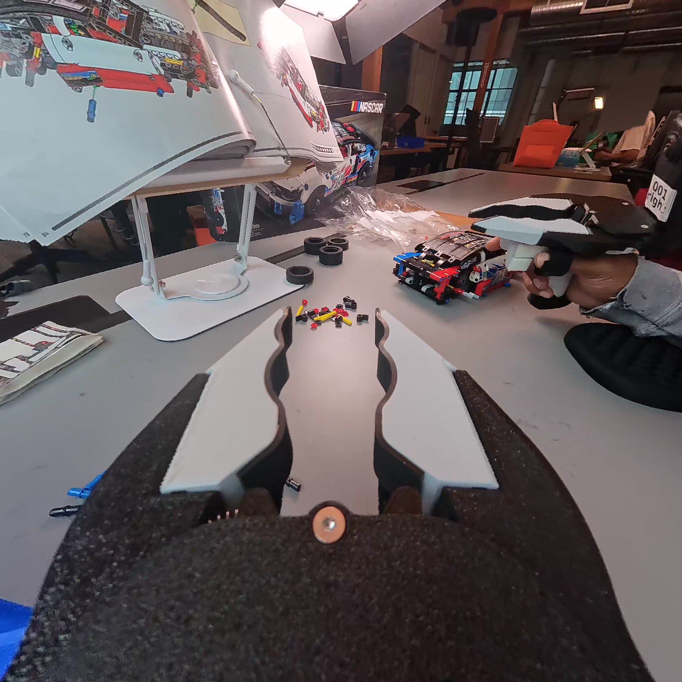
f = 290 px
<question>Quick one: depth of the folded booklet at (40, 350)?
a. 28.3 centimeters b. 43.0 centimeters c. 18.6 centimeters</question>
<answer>a. 28.3 centimeters</answer>
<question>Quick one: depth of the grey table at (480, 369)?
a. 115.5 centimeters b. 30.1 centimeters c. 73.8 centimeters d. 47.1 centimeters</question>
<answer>b. 30.1 centimeters</answer>
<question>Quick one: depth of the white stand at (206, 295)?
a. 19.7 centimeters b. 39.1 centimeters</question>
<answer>b. 39.1 centimeters</answer>
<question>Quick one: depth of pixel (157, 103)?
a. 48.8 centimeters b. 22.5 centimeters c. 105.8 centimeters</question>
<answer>b. 22.5 centimeters</answer>
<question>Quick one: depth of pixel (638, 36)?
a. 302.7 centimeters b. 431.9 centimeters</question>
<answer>b. 431.9 centimeters</answer>
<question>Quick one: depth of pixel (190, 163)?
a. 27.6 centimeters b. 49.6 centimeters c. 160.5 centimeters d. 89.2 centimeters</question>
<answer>a. 27.6 centimeters</answer>
